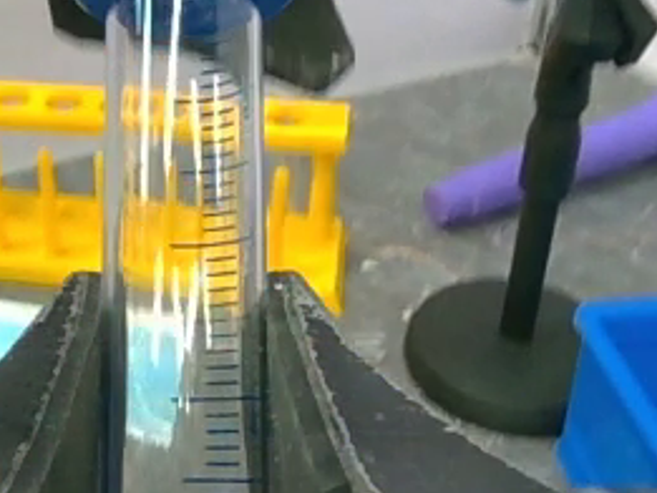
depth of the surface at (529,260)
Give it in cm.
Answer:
54.3 cm
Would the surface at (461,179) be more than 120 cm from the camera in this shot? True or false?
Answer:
false
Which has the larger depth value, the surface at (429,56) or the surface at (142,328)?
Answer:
the surface at (429,56)
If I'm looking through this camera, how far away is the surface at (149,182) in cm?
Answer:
13.2 cm
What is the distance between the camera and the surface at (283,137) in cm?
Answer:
59.4 cm
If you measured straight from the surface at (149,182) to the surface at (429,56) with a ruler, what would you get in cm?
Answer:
82.0 cm
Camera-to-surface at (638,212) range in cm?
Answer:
71.3 cm
